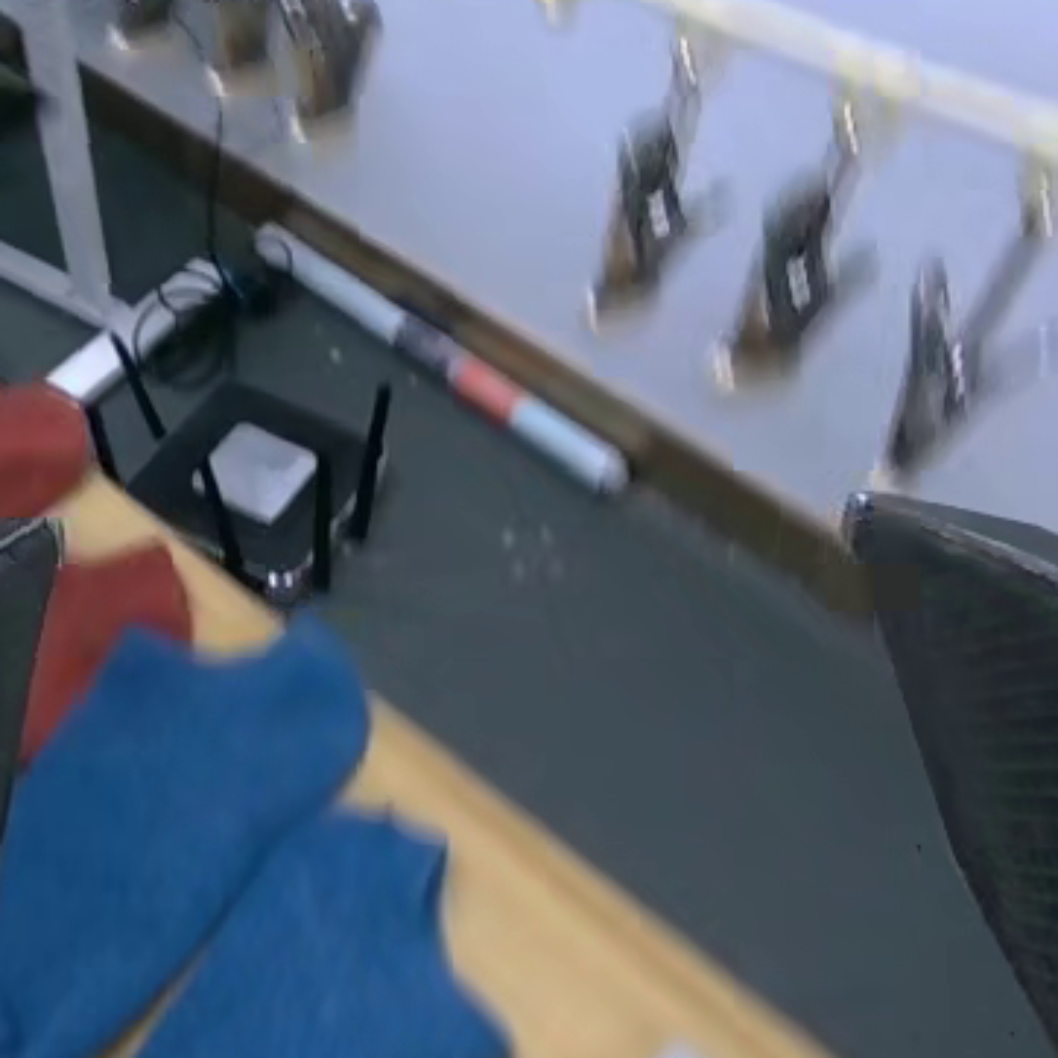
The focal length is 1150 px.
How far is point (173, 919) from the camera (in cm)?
32.9
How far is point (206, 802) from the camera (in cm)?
35.5
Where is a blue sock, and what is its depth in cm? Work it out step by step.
Location: (188, 761)
Edge pixels: (33, 766), (213, 925)
Size in the image = √((213 − 33)² + (925 − 766)²) = 240 px
Actual size ≈ 7.5 cm
Distance from the camera = focal length × actual size ÷ size in the image = 1150 × 7.5 ÷ 240 = 35.9 cm
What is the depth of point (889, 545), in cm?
10.1
